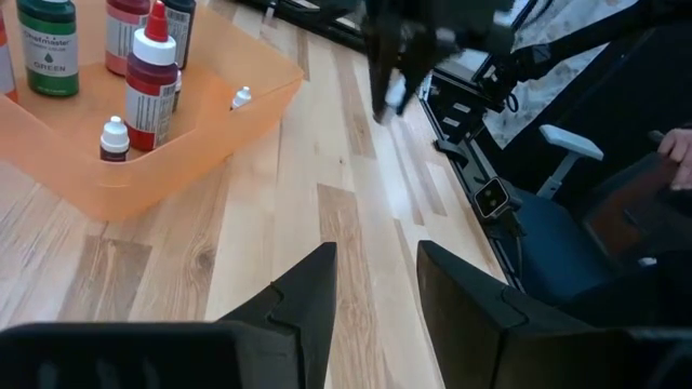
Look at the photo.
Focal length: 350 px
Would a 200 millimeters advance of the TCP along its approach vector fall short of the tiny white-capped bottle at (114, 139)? no
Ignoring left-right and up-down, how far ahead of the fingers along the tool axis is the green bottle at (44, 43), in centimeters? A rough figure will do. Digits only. 20
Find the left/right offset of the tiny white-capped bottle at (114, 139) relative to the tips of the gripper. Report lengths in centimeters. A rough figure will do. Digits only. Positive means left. 18
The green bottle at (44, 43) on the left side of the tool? yes
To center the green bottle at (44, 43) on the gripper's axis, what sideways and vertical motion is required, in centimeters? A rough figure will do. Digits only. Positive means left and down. [25, -8]
